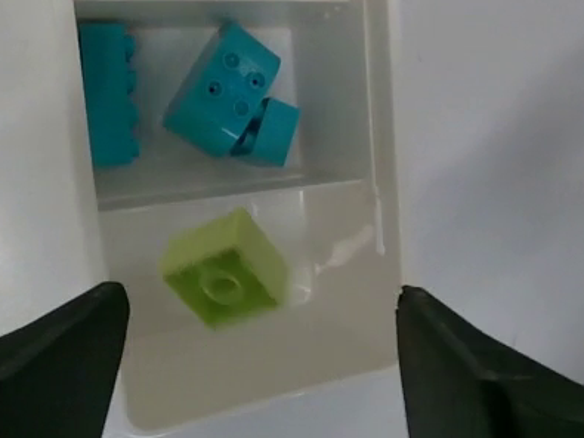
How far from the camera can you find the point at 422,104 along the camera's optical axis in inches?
14.88

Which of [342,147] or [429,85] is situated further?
[429,85]

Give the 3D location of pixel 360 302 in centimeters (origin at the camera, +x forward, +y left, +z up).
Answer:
(30.6, -3.6, -4.4)

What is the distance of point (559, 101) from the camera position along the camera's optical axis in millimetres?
427

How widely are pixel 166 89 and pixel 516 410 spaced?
26.9 cm

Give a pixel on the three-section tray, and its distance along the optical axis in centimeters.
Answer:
(382, 95), 26.8 centimeters

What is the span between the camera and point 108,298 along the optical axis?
137 millimetres

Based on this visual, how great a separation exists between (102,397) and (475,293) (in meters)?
0.329

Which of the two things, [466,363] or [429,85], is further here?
[429,85]

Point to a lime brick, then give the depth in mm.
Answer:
(223,270), 194 mm

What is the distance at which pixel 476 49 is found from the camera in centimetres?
39.2

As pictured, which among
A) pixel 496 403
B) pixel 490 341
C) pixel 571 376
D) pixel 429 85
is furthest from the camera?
pixel 571 376

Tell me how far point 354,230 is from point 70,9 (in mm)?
168

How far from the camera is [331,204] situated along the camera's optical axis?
0.319 m

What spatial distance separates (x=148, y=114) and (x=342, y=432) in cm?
23.4

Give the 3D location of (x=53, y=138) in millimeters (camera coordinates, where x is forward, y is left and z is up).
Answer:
(288, 119, 40)

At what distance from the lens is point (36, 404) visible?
0.320 ft

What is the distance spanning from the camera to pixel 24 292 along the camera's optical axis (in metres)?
0.288

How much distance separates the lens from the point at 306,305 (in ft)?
1.142
